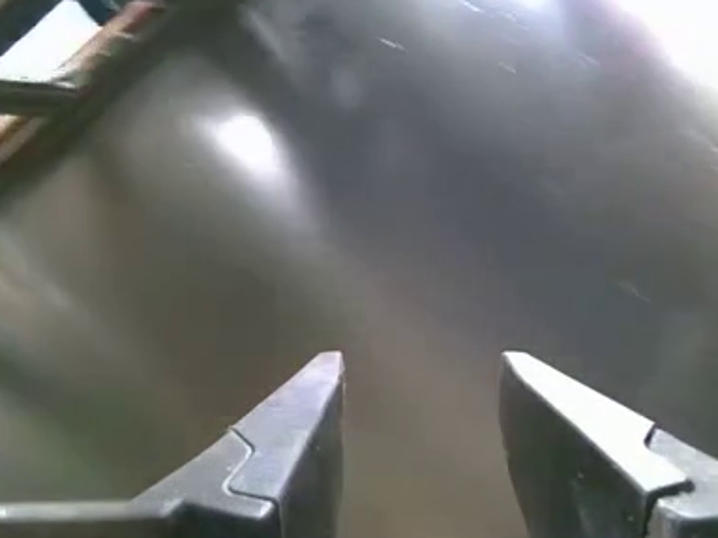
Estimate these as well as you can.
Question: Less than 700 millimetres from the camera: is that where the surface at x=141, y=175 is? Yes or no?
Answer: Yes.

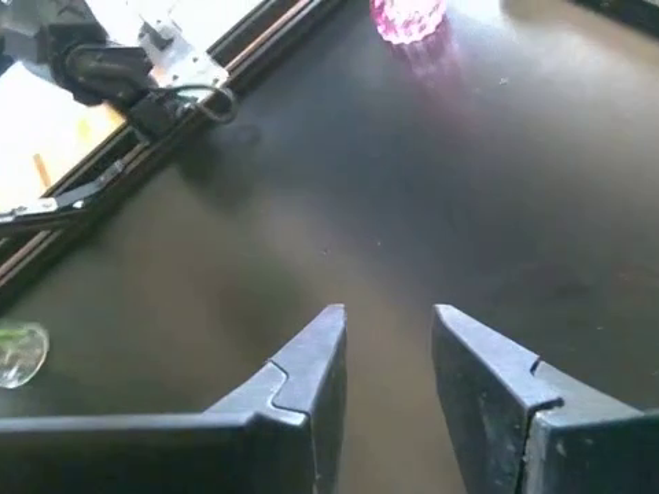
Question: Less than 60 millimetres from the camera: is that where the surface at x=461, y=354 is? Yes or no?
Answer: No.

